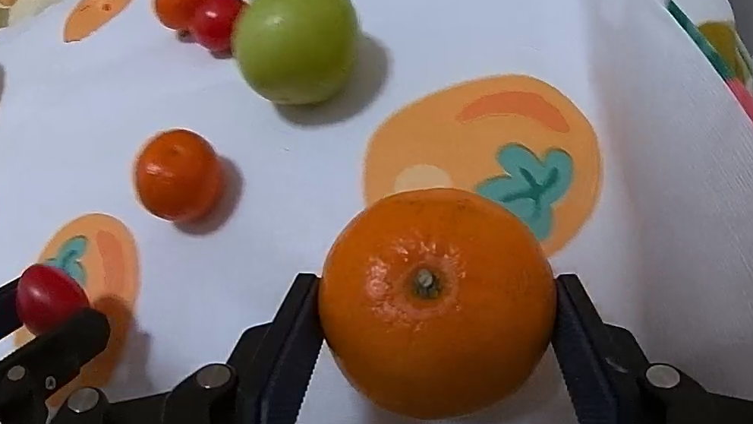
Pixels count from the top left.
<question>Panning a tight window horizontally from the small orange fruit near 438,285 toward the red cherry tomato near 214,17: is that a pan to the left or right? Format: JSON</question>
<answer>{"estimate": "left"}</answer>
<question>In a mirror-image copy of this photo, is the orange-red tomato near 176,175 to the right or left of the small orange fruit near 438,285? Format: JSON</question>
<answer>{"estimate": "right"}</answer>
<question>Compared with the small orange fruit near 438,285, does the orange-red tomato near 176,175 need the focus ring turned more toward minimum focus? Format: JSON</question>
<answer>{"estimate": "no"}</answer>
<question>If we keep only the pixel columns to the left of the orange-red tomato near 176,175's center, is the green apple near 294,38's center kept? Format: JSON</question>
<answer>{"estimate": "no"}</answer>
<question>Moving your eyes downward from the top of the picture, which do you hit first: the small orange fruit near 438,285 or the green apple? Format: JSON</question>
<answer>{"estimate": "the green apple"}</answer>
